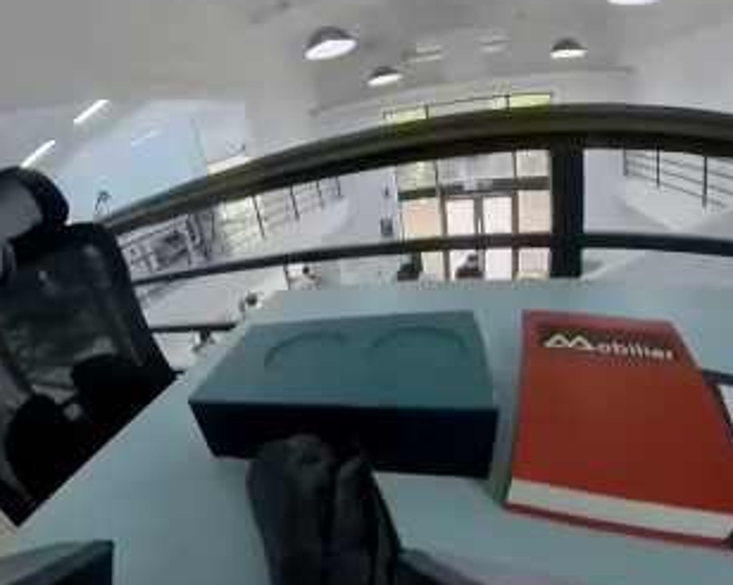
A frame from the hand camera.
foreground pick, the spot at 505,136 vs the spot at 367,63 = the spot at 505,136
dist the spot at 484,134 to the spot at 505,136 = 3.6 centimeters
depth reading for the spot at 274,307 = 67.7 centimeters
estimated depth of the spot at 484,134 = 64.2 centimeters
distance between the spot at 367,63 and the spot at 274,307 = 676.8 centimeters
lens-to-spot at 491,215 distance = 771.5 centimeters
